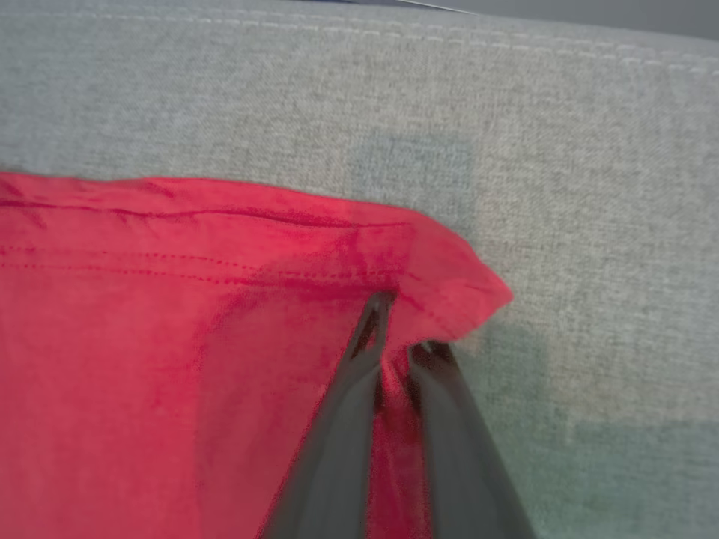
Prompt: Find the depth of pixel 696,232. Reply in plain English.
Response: 87 mm, roughly.

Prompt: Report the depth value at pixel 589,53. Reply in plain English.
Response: Close to 101 mm.

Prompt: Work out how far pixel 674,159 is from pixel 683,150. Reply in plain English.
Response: They're about 4 mm apart.

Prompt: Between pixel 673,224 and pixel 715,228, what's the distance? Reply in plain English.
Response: Approximately 10 mm.

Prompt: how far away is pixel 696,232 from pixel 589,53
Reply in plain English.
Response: 59 mm or so.

